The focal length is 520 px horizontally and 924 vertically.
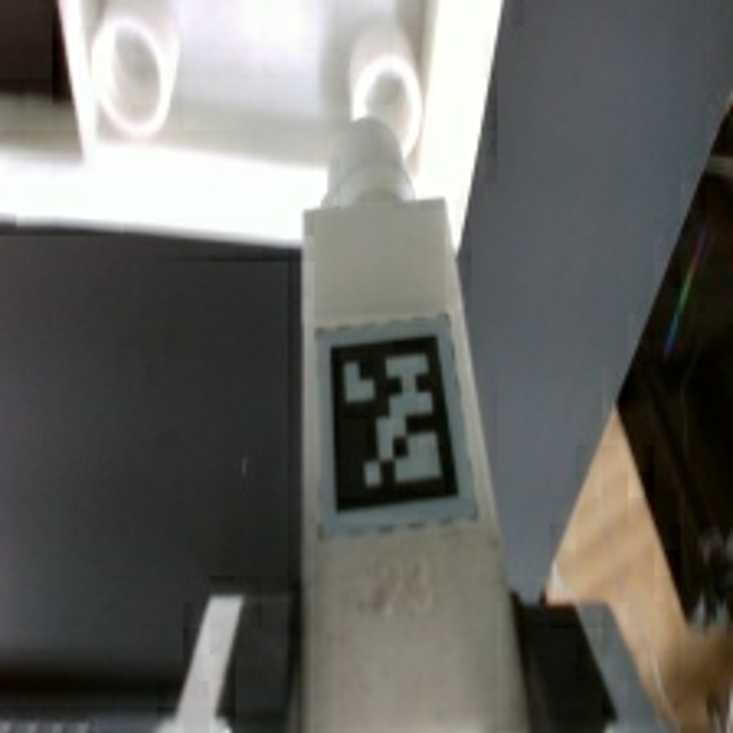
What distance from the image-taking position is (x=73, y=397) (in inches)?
13.01

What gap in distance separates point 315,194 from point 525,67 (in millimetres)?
116

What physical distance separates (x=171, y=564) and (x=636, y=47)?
1.225 ft

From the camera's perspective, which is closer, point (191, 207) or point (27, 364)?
point (191, 207)

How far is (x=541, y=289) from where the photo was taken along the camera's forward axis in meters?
0.330

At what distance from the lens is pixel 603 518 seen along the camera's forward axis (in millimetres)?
1474

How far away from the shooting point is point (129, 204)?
0.810 feet

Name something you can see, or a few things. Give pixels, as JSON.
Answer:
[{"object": "leg", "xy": [400, 394]}]

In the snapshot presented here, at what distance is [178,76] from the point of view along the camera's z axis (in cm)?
25.2

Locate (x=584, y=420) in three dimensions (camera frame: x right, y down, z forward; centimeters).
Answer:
(15.7, 2.5, 38.3)

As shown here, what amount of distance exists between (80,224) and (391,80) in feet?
0.577

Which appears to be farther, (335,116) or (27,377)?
(27,377)

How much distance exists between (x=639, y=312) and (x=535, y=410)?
3.03 inches

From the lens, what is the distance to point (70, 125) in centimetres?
24.8

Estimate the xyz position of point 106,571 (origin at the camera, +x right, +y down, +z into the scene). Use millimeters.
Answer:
(-206, 92, 404)

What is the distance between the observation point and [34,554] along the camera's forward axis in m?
0.387

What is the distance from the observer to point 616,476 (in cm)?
140.7
